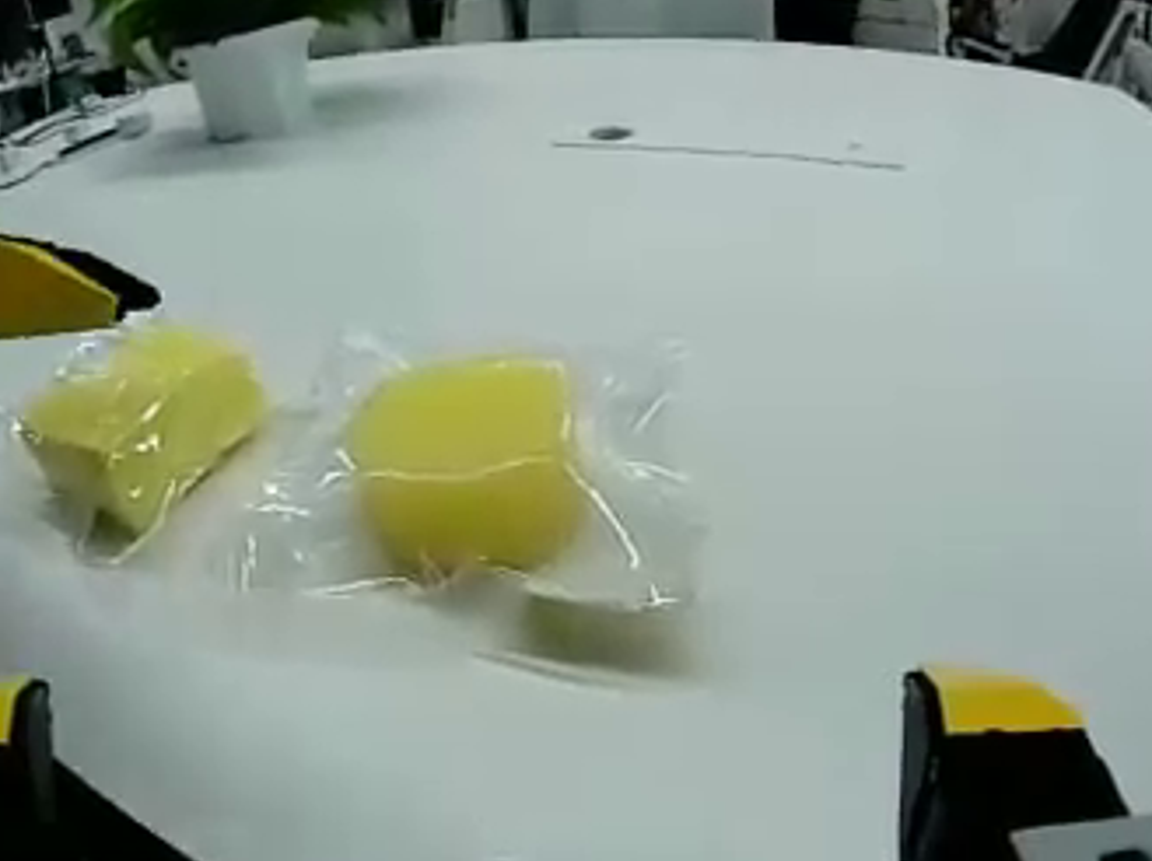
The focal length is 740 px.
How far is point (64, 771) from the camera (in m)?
0.176
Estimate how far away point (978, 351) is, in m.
0.283
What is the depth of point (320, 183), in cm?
60.5
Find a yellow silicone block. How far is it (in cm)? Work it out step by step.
Location: (460, 446)
Edge pixels: (359, 482), (571, 455)
Apparent size = √((571 − 359)² + (482 − 455)²) = 214 px
True size ≈ 6.6 cm
Depth = focal length × true size ÷ apparent size = 740 × 6.6 ÷ 214 = 22.8 cm
